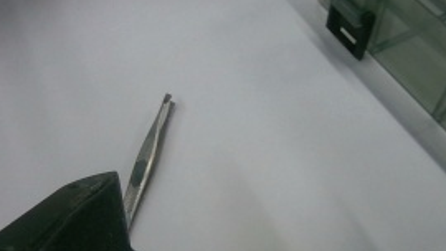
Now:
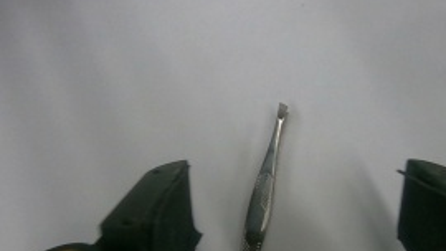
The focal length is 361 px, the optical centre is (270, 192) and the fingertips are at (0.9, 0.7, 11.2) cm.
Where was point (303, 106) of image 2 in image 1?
[185, 100]
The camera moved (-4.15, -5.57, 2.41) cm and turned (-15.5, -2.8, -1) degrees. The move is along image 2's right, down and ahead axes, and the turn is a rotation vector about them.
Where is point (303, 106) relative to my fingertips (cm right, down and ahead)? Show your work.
In image 1: (185, 100)
Lens distortion: small
Corrected for the turn = (185, 100) rotated by (15.5, 2.8, 1) degrees = (197, -15)
Parallax in y = -15 - 106 = -121 px
Pixels from centre = -15 - 192 = -207 px
Depth = (focal length * move down - pixels from centre * move ahead) / parallax = (361 * (-5.57) - (-207) * 2.41) / (-121) = (-2010.77 - (-498.87)) / (-121) = -1511.9 / (-121) = 12.5 cm
Right of the camera = (x - centre x) * depth / focal length = (303 - 270) * 12.5 / 361 = 1.1 cm
Down from the camera = (y - centre y) * depth / focal length = (106 - 192) * 12.5 / 361 = -3.0 cm
From the fingertips = (right, down, depth) - fingertips = (1.1, -3.0, 12.5) - (0.9, 0.7, 11.2) = (0.2, -3.7, 1.3) cm
Would closing now pinch that exact spot? no
